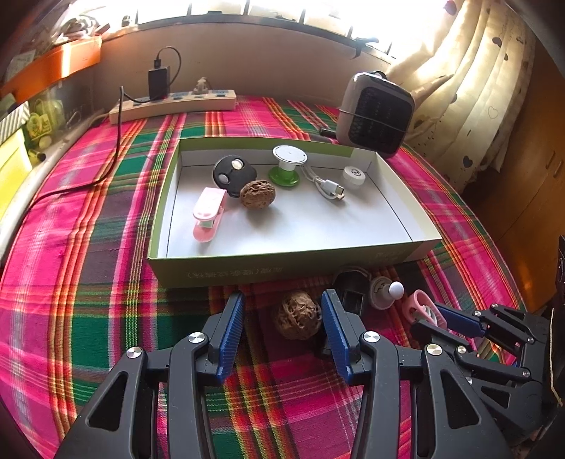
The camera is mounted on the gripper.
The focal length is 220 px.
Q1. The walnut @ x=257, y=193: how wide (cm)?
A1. Maybe 2.9 cm.

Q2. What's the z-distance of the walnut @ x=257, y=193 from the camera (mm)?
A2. The camera is 171 mm from the walnut @ x=257, y=193.

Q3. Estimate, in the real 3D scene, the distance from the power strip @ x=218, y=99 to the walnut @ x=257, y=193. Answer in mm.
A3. That's roughly 285 mm.

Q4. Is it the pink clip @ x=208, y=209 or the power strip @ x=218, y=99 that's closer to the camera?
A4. The pink clip sits closer.

